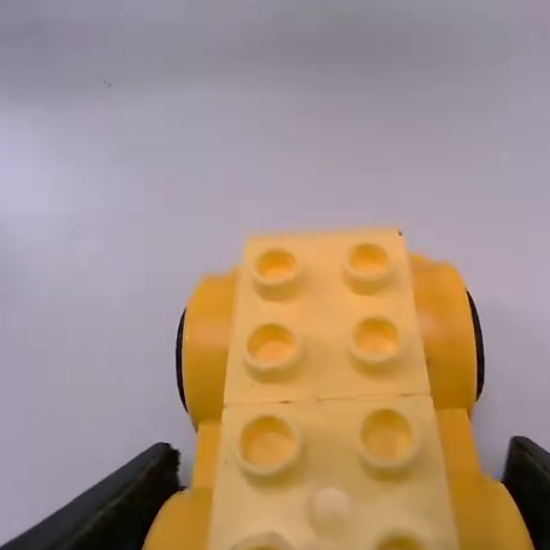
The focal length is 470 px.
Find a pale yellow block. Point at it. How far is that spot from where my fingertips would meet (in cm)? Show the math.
Where the fingertips would meet: at (341, 467), depth ≈ 9.5 cm
Pale yellow block: at (325, 482), depth ≈ 6.4 cm
Ahead = object depth − fingertip depth = 6.4 − 9.5 = -3.1 cm
Right of the fingertips ≈ -0.2 cm
Down from the fingertips ≈ -0.9 cm
Total distance = √(ahead² + right² + down²) = √((-3.1)² + (-0.2)² + (-0.9)²) = 3.2 cm
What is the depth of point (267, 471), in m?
0.064
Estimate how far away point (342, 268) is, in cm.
8.4
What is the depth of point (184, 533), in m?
0.069
